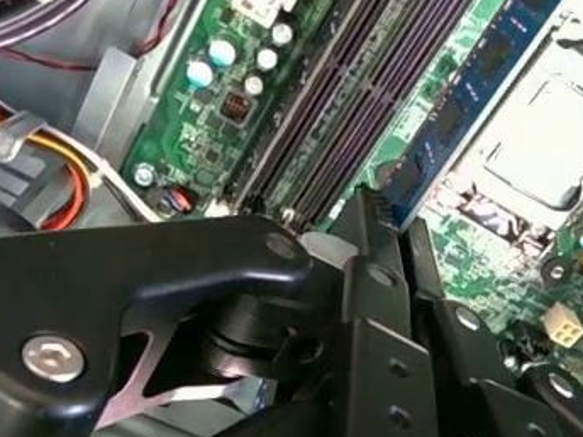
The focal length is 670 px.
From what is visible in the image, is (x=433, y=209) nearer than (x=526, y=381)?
No

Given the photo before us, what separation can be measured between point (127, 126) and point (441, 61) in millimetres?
106

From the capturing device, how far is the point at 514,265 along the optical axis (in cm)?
24.6

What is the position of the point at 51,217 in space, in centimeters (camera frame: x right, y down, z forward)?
(-7.3, 0.0, 21.1)

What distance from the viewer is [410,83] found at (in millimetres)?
215

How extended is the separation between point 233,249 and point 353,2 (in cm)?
11.6

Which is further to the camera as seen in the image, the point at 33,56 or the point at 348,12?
the point at 33,56

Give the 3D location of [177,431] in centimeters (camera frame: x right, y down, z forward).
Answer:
(-5.2, 9.7, 30.3)

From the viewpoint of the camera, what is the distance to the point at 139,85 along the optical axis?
0.756 feet

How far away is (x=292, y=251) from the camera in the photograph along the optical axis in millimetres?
119

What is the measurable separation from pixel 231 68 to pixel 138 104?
0.038m

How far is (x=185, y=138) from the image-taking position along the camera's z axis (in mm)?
230

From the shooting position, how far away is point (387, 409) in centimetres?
8.4

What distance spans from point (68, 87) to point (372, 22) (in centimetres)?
10.5

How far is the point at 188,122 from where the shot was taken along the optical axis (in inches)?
8.94

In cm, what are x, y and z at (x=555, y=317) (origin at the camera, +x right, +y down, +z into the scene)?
(10.1, 3.8, 25.0)

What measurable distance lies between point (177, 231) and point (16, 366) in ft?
0.134

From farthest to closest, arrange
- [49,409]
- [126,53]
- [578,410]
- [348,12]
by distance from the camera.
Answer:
[126,53] > [348,12] > [578,410] > [49,409]

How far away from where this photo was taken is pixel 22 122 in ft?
0.687

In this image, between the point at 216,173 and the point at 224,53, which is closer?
the point at 224,53

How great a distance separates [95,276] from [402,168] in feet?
0.347

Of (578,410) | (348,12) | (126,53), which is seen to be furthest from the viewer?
(126,53)

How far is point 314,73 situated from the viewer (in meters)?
0.207
